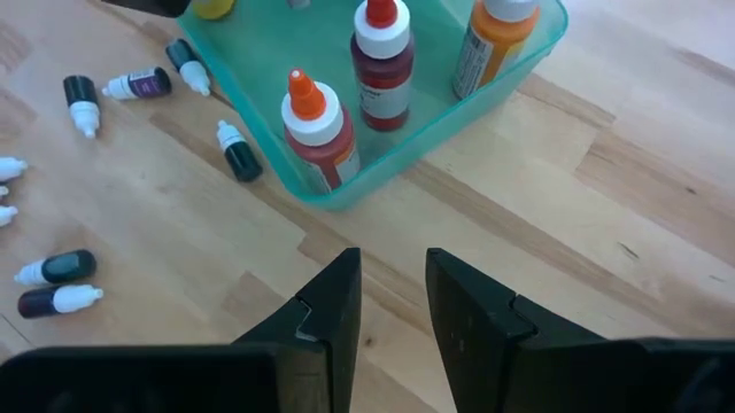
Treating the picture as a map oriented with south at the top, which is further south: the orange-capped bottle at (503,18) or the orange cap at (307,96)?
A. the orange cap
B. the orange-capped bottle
B.
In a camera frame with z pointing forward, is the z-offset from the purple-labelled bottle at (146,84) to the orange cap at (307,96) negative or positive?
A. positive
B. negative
B.
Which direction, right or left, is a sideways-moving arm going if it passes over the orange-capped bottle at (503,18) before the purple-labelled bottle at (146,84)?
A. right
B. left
B.
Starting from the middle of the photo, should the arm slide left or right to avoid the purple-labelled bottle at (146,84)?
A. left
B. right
B.
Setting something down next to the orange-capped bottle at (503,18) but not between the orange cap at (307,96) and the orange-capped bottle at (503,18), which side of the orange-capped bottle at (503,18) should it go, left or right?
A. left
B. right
B.
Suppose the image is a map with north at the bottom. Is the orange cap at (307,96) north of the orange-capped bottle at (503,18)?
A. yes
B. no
A.
